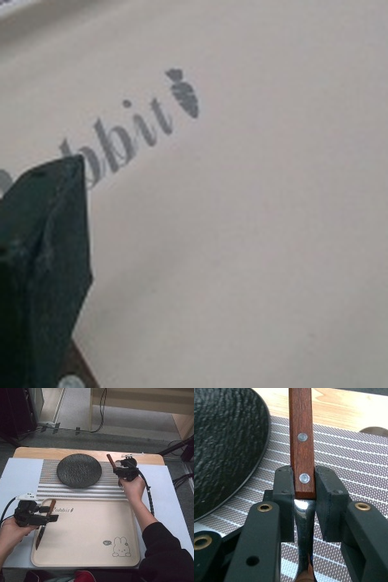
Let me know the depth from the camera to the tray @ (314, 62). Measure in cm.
21.9 centimeters.
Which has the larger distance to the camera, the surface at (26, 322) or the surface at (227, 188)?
The surface at (227, 188).
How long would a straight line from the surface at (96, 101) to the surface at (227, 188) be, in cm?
4.9 centimeters.
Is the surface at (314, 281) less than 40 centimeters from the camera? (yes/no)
Yes.
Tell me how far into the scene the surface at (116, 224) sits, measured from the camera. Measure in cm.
15.6 centimeters.
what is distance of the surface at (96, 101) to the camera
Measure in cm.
17.3 centimeters.
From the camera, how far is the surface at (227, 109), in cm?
19.1 centimeters.
